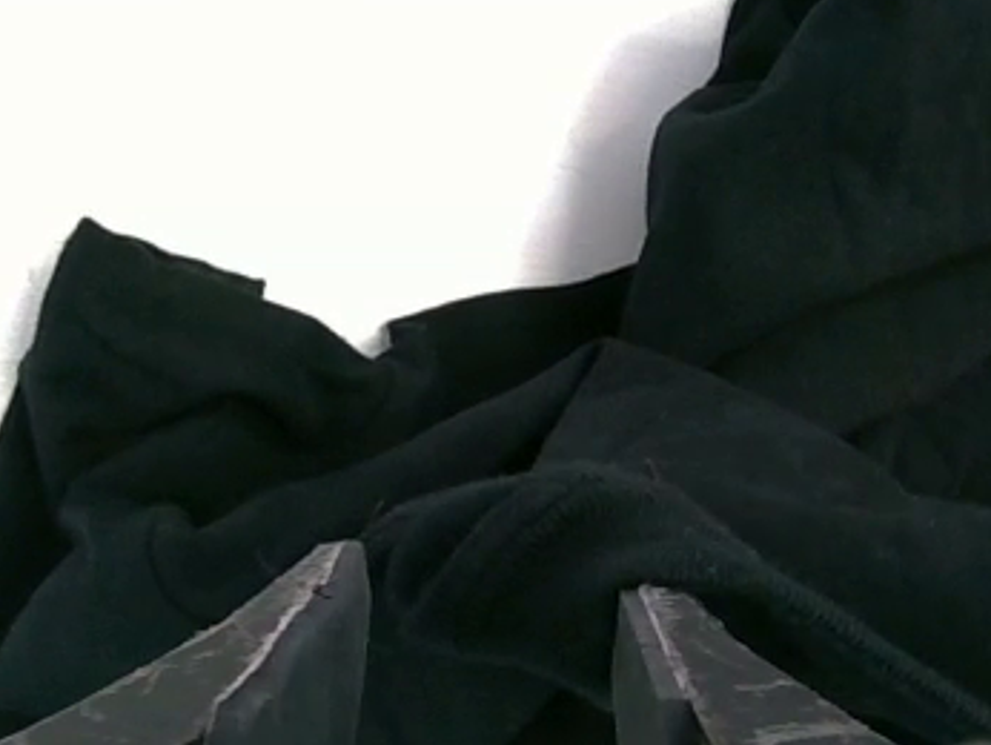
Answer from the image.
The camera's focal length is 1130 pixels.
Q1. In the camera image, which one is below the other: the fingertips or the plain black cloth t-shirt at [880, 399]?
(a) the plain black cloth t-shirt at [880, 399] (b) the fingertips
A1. b

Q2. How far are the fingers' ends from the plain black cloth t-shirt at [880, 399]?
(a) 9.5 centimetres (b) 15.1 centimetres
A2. b

